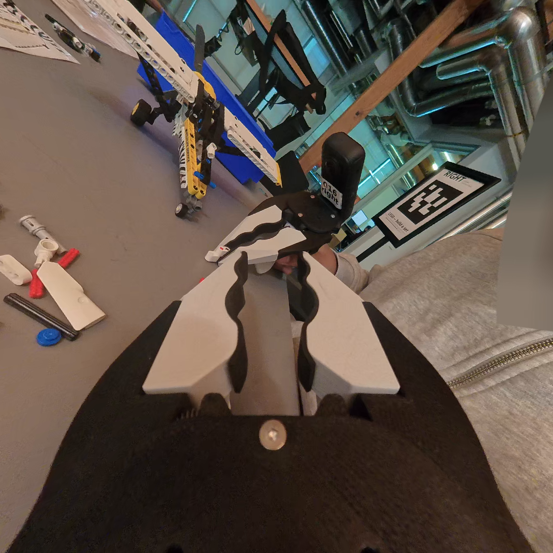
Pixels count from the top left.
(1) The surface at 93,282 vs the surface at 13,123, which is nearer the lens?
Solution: The surface at 93,282.
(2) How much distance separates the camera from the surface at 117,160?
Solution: Roughly 22.7 cm.
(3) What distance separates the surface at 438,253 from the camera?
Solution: Roughly 31.3 cm.
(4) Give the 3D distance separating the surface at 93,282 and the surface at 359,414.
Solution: Roughly 15.3 cm.
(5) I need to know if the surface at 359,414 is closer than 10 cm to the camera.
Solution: Yes.
